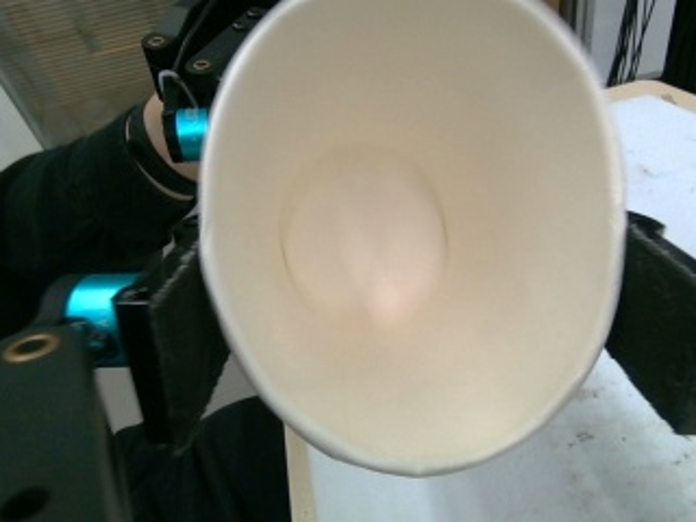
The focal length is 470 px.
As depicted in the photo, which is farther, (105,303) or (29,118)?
(29,118)

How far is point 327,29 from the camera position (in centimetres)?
8.3

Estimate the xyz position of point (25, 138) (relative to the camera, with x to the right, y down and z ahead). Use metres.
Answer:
(-1.623, -0.620, 2.459)

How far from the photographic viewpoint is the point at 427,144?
0.10 m

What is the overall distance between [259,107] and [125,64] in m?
2.69

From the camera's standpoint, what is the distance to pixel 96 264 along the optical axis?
32.6cm

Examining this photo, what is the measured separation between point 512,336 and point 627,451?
8.93 inches

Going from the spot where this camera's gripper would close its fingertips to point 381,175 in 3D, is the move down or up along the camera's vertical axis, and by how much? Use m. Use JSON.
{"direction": "up", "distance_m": 0.026}

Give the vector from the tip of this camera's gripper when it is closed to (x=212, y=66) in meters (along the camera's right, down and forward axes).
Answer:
(-0.057, -0.066, 0.036)

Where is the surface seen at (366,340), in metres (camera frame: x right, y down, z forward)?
(0.004, 0.017, 0.101)

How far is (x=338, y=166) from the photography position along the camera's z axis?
105mm

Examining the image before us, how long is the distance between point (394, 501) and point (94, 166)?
0.27 metres

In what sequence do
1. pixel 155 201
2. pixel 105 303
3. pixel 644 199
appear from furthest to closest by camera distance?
pixel 644 199
pixel 155 201
pixel 105 303

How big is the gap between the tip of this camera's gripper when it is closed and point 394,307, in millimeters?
7

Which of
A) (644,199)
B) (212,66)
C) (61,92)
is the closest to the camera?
(212,66)

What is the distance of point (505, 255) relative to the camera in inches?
3.84

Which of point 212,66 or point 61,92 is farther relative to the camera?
point 61,92

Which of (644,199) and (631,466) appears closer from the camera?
(631,466)

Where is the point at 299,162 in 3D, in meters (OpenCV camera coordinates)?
(-0.010, -0.021, 0.099)

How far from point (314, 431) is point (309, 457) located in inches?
9.65

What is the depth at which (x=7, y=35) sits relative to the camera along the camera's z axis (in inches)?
88.64

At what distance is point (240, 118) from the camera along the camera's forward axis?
82 mm

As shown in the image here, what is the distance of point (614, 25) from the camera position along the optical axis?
1834mm

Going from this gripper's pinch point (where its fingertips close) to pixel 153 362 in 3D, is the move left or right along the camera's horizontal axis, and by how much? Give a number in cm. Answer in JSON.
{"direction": "left", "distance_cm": 4.4}

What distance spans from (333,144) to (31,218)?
0.29 metres

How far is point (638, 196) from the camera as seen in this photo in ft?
1.45

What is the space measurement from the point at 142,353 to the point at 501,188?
7.3 centimetres
